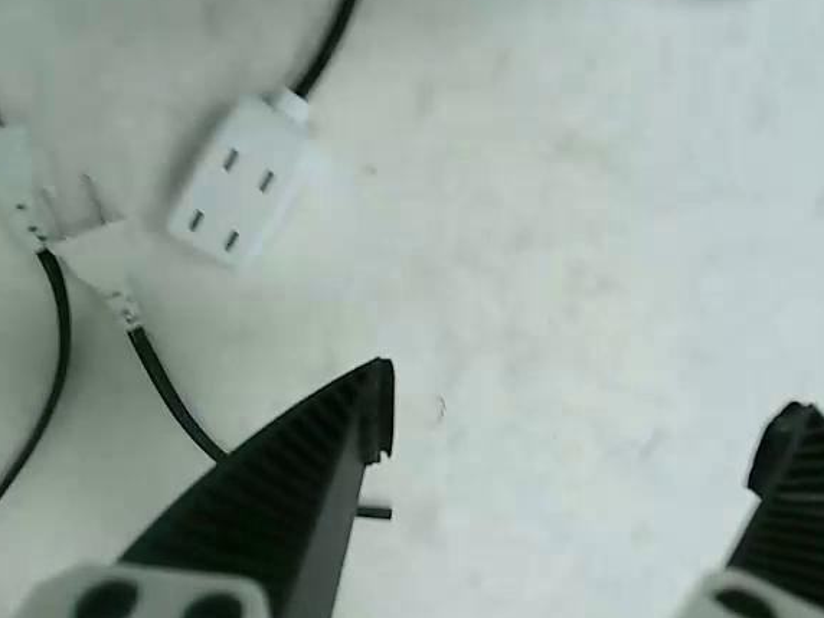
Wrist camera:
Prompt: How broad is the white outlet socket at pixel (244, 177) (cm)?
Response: ~3.3 cm

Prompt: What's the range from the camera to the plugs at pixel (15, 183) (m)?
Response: ~0.223 m

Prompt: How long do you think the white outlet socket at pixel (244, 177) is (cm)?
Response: ~6.2 cm

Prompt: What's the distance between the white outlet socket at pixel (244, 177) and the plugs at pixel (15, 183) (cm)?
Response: ~7.9 cm

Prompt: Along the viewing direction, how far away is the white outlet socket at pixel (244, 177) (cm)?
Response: ~21.9 cm

